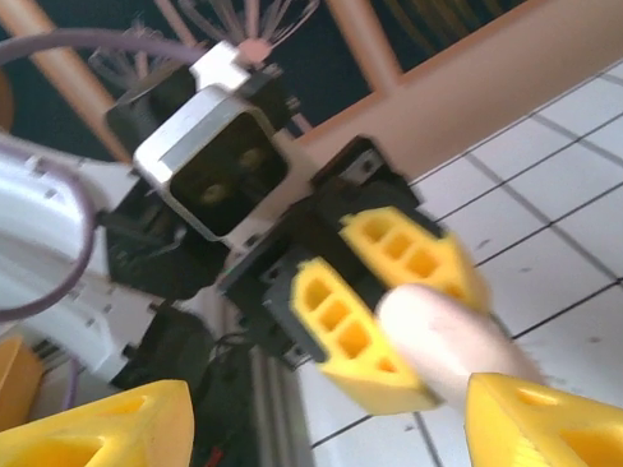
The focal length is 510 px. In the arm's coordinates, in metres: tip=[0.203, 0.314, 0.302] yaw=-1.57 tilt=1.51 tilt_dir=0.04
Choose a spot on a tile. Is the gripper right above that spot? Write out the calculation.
Tile: pixel (603, 351)
Going straight down, the gripper lands: below the image
Offset right in the image: about 0.094 m
Offset up in the image: about 0.212 m
Image right, in the arm's axes = (cos(yaw), sin(yaw)) = (cos(-1.57), sin(-1.57)) = (0.001, -1.000)
Image up, in the arm's axes = (-sin(yaw), cos(yaw)) = (1.000, 0.001)
Move = offset right * image right + offset up * image up = 0.094 * (0.001, -1.000) + 0.212 * (1.000, 0.001) = (0.212, -0.094) m
Target = tip + move = (0.203, 0.314) + (0.212, -0.094) = (0.415, 0.220) m
Length of the move = sqrt(0.212^2 + (-0.094)^2) = 0.232 m
Lined up (within 0.02 m)? 0.232 >= 0.02, so no
